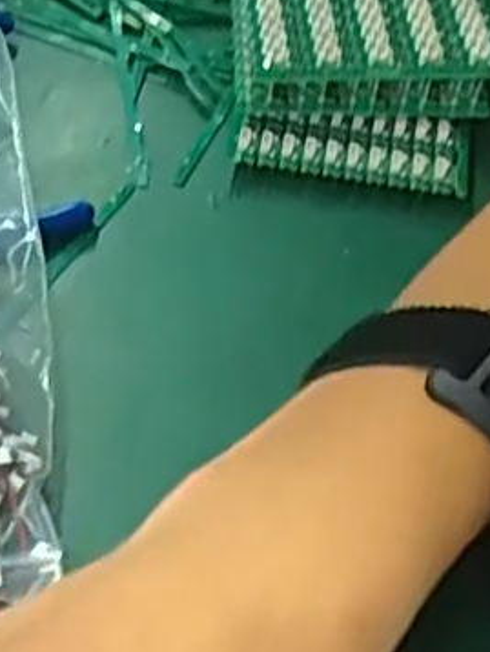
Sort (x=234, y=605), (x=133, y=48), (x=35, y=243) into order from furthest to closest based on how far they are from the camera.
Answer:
(x=133, y=48) → (x=35, y=243) → (x=234, y=605)

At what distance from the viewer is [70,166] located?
0.375 metres

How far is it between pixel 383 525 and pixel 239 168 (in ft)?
0.611

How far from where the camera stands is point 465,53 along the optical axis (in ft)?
1.226

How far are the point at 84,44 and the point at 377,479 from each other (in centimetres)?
25.1

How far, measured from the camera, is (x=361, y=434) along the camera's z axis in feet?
0.748

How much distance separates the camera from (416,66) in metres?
0.371

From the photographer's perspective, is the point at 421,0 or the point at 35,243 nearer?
the point at 35,243

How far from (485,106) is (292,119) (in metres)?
0.068

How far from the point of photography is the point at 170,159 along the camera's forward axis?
0.377m

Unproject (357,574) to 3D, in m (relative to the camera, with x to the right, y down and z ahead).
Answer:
(0.021, 0.046, 0.207)

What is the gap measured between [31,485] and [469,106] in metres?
0.198

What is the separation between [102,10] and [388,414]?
24.6 cm

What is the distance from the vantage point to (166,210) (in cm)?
36.8

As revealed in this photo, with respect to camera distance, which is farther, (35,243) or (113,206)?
(113,206)

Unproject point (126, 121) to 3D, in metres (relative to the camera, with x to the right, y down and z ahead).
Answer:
(-0.043, -0.074, 0.386)

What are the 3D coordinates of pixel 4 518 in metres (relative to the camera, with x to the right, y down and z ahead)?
(-0.062, 0.049, 0.288)

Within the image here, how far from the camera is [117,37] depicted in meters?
0.408

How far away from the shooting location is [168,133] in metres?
0.383

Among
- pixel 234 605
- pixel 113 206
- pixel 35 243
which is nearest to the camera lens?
pixel 234 605

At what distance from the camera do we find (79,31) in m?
0.412

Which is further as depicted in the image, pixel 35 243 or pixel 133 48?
pixel 133 48

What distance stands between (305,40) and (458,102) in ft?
0.191
